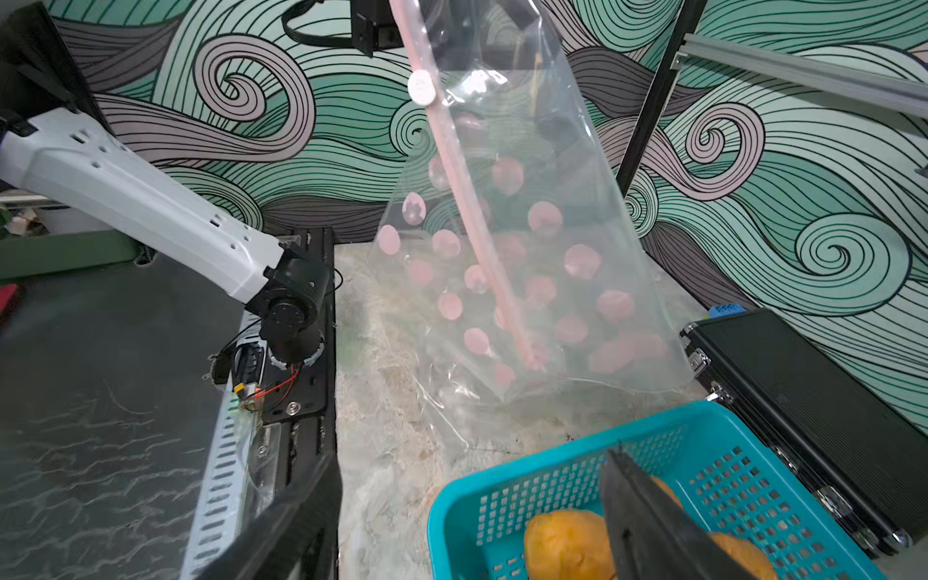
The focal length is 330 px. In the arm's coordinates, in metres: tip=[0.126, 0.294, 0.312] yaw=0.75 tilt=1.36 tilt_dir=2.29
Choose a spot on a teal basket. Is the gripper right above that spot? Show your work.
Teal basket: pixel (742, 496)
Where the gripper would land: below the picture
Offset right in the picture ~ 0.328 m
Offset up in the picture ~ 0.102 m
Picture right, in the arm's axes = (cos(yaw), sin(yaw)) = (cos(0.75), sin(0.75)) = (0.732, 0.682)
Picture up, in the arm's axes = (-sin(yaw), cos(yaw)) = (-0.682, 0.732)
Move = offset right * picture right + offset up * picture up = 0.328 * (0.732, 0.682) + 0.102 * (-0.682, 0.732) = (0.171, 0.298) m
New position = tip + move = (0.126, 0.294) + (0.171, 0.298) = (0.297, 0.592) m
Length of the move = sqrt(0.171**2 + 0.298**2) = 0.344 m
Lined up (within 0.02 m)? 0.344 >= 0.02, so no
